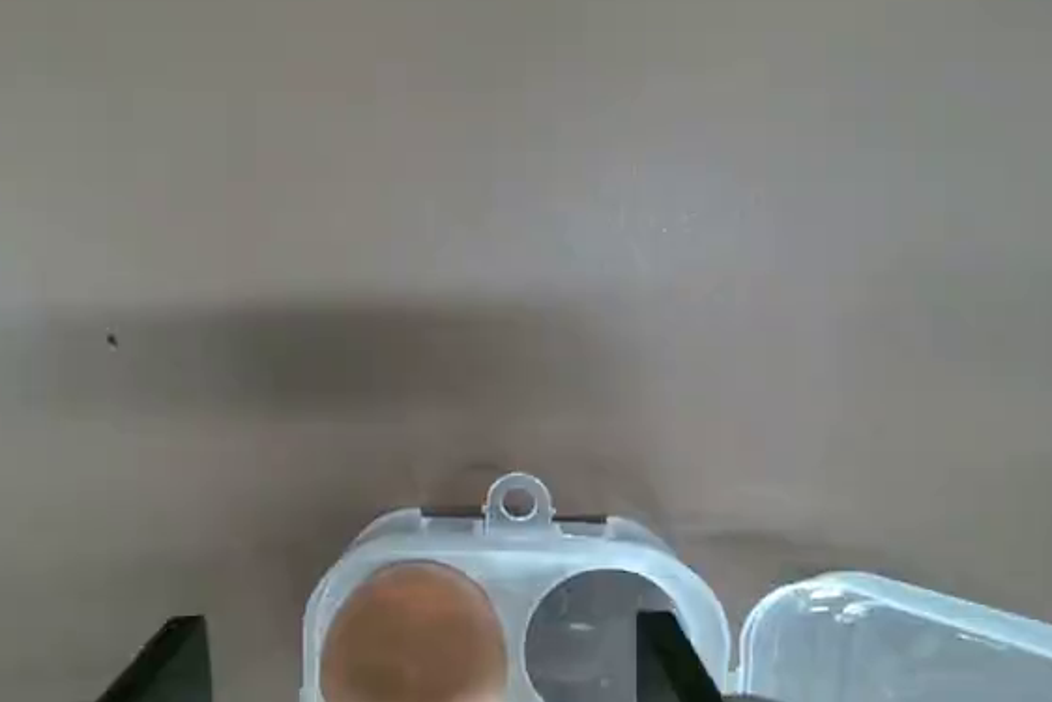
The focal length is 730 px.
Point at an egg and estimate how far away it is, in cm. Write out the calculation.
Pixel: (412, 661)
Edge pixels: (321, 668), (506, 668)
Apparent size = 506 - 321 = 185 px
Actual size ≈ 4.2 cm
Distance from the camera = focal length × actual size / apparent size = 730 × 4.2 / 185 = 16.6 cm
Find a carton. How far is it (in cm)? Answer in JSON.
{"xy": [515, 633], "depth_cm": 17.9}
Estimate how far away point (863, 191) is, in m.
0.195
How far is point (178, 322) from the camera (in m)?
0.202
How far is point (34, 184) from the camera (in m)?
0.200
